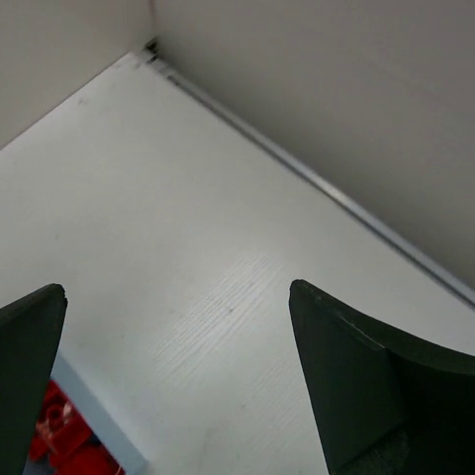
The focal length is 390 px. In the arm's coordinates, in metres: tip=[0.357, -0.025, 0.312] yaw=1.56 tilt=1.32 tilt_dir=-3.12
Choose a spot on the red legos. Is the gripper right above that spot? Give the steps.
Red legos: at (59, 435)
Going straight down, the gripper lands at: (221, 377)
Error right in the picture ≈ -0.130 m
Error up in the picture ≈ -0.054 m
Picture right, in the arm's axes = (cos(yaw), sin(yaw)) = (cos(1.56), sin(1.56)) = (0.011, 1.000)
Picture up, in the arm's axes = (-sin(yaw), cos(yaw)) = (-1.000, 0.011)
Move = error right × picture right + error up × picture up = -0.130 × (0.011, 1.000) + (-0.054) × (-1.000, 0.011) = (0.053, -0.131) m
Target = tip + move = (0.357, -0.025) + (0.053, -0.131) = (0.410, -0.156) m
Length of the move = √(0.053² + (-0.131)²) = 0.141 m
Lined up (within 0.02 m)? 0.141 ≥ 0.02, so no
